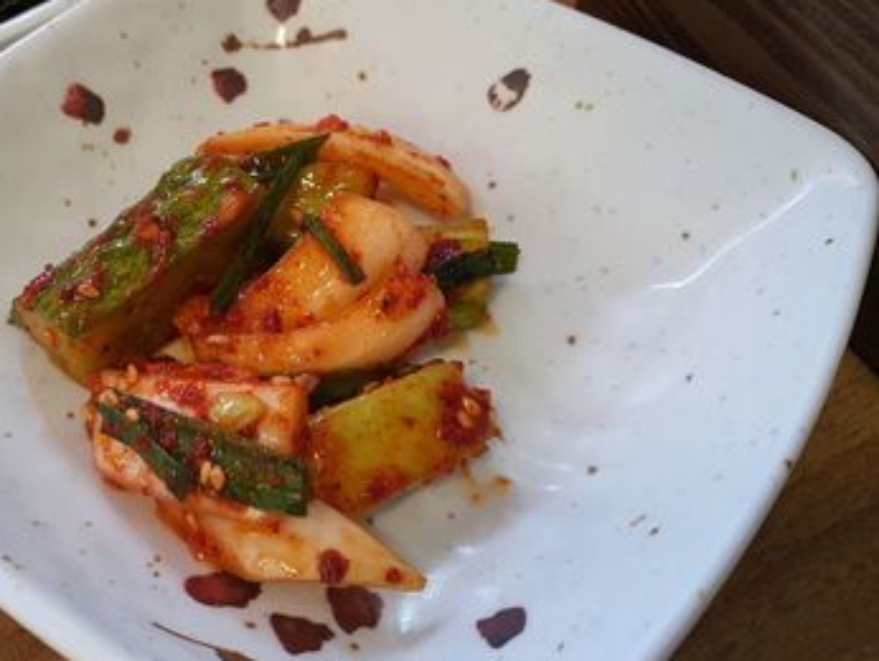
Please tell me the depth of the chopped green onion at (x=217, y=453) as seen from the camera. Round it. -> It's 28 cm away.
Can you tell how far the side dish at (x=280, y=347) is from the camera? Round it. -> The camera is 30 cm from the side dish at (x=280, y=347).
Where along the depth axis is the green cucumber skin at (x=140, y=268), counting from the camera? Round it. -> It's about 30 cm away.
dist the side dish at (x=280, y=347) to the green cucumber skin at (x=140, y=268)? Round it. -> Straight line: 3 cm.
Camera distance of point (x=499, y=547)? Round it. -> The depth is 29 cm.
does point (x=229, y=436) exceed 60 cm in distance from the camera
True or false? -> false
Distance from the chopped green onion at (x=217, y=453) to point (x=499, y=547)? Round it. -> That's roughly 5 cm.
Depth of point (x=489, y=110) from the viewer? Round it. -> It's roughly 33 cm from the lens.
